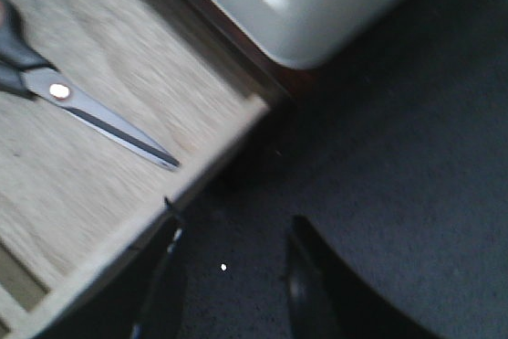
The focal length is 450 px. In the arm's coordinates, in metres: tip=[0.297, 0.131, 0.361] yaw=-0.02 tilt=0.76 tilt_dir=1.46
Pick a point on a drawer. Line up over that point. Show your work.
Drawer: at (49, 199)
Where the gripper would land: (217, 293)
Gap right in the picture ≈ -0.091 m
Gap up in the picture ≈ 0.042 m
Picture right, in the arm's axes = (cos(yaw), sin(yaw)) = (cos(-0.02), sin(-0.02)) = (1.000, -0.020)
Picture up, in the arm's axes = (-sin(yaw), cos(yaw)) = (0.020, 1.000)
Move = gap right × picture right + gap up × picture up = -0.091 × (1.000, -0.020) + 0.042 × (0.020, 1.000) = (-0.090, 0.044) m
Target = tip + move = (0.297, 0.131) + (-0.090, 0.044) = (0.207, 0.175) m
Length of the move = √((-0.090)² + 0.044²) = 0.100 m
Lined up before the move (within 0.02 m)? 0.100 ≥ 0.02, so no
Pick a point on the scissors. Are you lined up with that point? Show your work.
Scissors: at (6, 66)
Where the gripper would land: (217, 293)
Gap right in the picture ≈ -0.119 m
Gap up in the picture ≈ 0.115 m
Picture right, in the arm's axes = (cos(yaw), sin(yaw)) = (cos(-0.02), sin(-0.02)) = (1.000, -0.020)
Picture up, in the arm's axes = (-sin(yaw), cos(yaw)) = (0.020, 1.000)
Move = gap right × picture right + gap up × picture up = -0.119 × (1.000, -0.020) + 0.115 × (0.020, 1.000) = (-0.117, 0.117) m
Target = tip + move = (0.297, 0.131) + (-0.117, 0.117) = (0.180, 0.248) m
Length of the move = √((-0.117)² + 0.117²) = 0.165 m
Lined up (within 0.02 m)? 0.165 ≥ 0.02, so no
